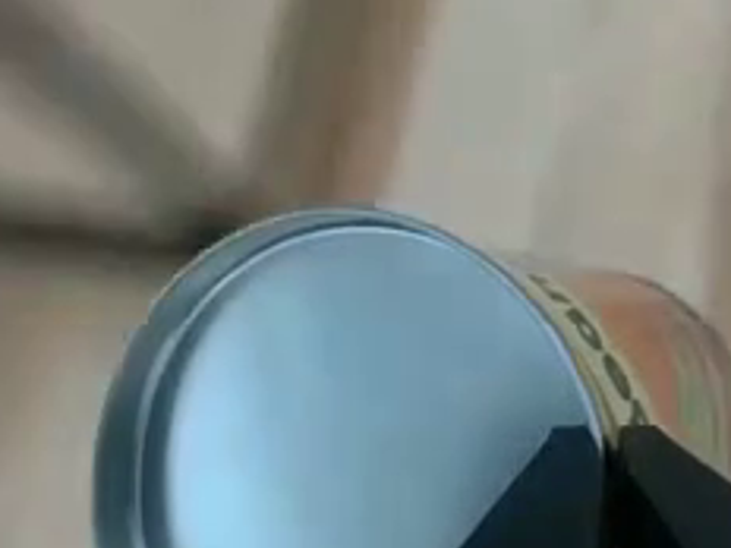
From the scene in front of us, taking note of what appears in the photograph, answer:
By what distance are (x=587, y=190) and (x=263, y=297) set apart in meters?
0.19

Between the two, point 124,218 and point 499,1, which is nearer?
point 124,218

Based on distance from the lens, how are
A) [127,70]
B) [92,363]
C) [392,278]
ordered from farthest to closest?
[92,363], [127,70], [392,278]

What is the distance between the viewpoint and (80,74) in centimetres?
29.8

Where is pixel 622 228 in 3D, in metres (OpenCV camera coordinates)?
(0.076, -0.013, 0.293)

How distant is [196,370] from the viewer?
5.36 inches

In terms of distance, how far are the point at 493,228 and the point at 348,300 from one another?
0.598 feet

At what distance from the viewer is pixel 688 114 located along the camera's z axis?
29.8 centimetres

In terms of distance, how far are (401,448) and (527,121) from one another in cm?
20.5

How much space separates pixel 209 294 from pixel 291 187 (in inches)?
7.49

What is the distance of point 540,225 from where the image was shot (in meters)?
0.30

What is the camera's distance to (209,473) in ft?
0.44

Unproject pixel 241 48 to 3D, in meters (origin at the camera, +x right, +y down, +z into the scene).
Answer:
(-0.033, -0.062, 0.289)

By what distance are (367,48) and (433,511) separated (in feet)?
0.77

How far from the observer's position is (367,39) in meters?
0.33

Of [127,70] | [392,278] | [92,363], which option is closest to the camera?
[392,278]

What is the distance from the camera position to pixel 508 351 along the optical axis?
0.379 ft

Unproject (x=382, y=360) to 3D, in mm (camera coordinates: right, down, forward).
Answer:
(2, 10, 124)

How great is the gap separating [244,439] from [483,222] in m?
0.18

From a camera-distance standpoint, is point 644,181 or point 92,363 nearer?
point 644,181

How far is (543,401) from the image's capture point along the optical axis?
113mm

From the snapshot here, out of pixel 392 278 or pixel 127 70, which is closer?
pixel 392 278

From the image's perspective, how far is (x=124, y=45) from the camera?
0.977 ft
